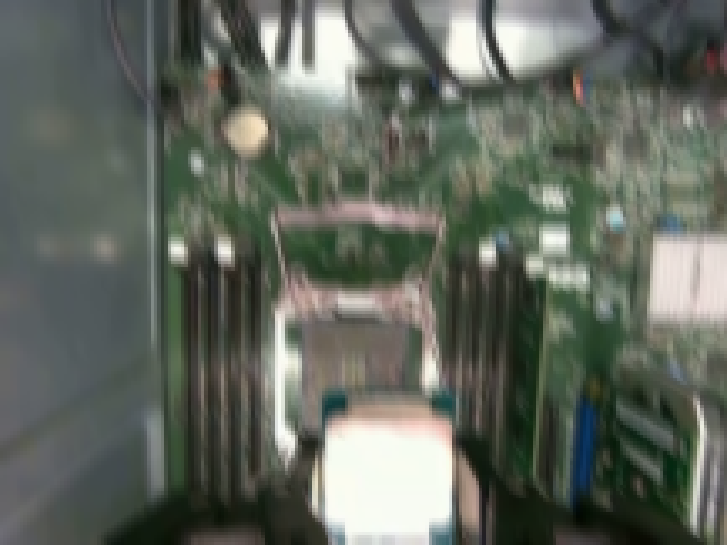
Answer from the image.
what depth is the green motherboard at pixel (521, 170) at 21.2 cm
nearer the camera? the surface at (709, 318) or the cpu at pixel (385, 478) the cpu at pixel (385, 478)
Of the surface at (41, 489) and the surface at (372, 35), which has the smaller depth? the surface at (41, 489)
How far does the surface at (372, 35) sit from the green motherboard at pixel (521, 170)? 9.8 cm
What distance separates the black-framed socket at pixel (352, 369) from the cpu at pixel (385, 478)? 7.4 cm
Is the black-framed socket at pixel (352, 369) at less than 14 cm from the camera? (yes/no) no
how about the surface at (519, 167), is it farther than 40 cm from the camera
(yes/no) no
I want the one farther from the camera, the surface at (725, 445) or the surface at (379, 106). the surface at (379, 106)
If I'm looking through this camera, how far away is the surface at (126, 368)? 18.6 cm
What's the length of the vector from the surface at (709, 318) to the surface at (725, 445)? 8.0 cm
